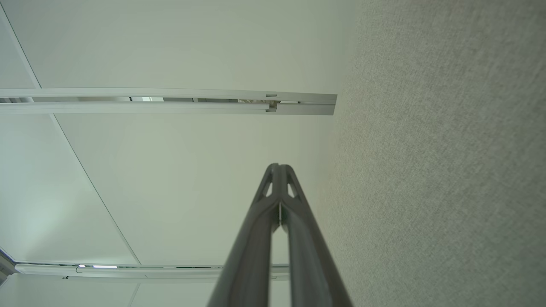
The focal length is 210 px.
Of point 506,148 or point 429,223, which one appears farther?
point 429,223

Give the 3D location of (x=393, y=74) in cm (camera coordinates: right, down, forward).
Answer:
(12.4, -7.9, 21.3)

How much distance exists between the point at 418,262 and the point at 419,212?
1.83 inches

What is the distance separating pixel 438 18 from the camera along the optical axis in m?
0.16

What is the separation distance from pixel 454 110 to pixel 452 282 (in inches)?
5.02

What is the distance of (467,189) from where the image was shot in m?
0.14

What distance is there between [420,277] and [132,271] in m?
1.24

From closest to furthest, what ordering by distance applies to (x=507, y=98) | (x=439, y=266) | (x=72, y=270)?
(x=507, y=98), (x=439, y=266), (x=72, y=270)

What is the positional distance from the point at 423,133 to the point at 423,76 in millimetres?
49

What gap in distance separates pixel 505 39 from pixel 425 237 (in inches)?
5.98

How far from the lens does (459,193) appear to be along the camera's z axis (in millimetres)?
144

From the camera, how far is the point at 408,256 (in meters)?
0.20

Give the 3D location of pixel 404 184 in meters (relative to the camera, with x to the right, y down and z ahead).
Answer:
(0.128, 0.032, 0.202)

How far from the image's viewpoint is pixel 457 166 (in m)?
0.15

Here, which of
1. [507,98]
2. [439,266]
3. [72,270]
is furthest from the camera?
[72,270]

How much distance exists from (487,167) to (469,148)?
0.02 m

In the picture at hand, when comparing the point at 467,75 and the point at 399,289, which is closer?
the point at 467,75

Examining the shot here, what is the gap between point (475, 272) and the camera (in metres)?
0.13

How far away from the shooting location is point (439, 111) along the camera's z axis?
0.526 feet

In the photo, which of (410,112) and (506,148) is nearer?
(506,148)

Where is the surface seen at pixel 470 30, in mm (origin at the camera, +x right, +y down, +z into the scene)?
(132, -81, 133)

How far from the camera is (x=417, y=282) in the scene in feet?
0.61

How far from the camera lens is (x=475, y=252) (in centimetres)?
13.2
